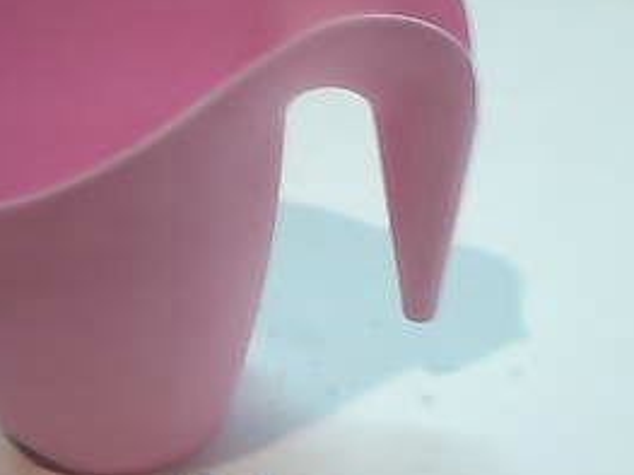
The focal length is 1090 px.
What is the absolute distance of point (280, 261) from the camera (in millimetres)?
501

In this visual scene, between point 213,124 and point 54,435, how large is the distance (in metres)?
0.165

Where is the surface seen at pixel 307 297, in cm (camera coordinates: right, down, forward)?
(-0.4, 2.6, 48.8)

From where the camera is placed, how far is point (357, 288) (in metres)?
0.489

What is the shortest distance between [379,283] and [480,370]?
61 millimetres

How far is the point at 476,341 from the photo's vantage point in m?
0.467

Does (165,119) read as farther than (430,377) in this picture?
No

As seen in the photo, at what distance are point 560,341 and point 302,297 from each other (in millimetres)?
112

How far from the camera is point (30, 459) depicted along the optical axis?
44.8 cm

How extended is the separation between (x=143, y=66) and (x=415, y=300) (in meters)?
0.127

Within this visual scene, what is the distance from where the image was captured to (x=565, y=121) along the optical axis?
54.5 centimetres

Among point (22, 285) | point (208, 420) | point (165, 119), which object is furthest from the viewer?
point (208, 420)

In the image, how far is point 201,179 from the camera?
0.295m

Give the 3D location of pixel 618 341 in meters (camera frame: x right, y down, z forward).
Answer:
(0.125, 0.042, 0.461)

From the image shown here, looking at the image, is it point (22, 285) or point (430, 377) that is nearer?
point (22, 285)

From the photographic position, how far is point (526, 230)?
50.3 centimetres

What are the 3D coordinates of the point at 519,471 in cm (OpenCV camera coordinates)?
(7.7, 8.8, 42.9)

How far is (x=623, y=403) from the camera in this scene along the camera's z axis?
443 millimetres

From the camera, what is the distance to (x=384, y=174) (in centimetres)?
34.9

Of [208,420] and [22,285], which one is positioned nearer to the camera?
[22,285]

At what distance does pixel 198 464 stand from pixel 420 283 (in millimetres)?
121

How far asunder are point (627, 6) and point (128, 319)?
0.383 metres

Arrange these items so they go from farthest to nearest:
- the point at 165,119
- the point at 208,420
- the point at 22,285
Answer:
the point at 208,420 > the point at 165,119 > the point at 22,285
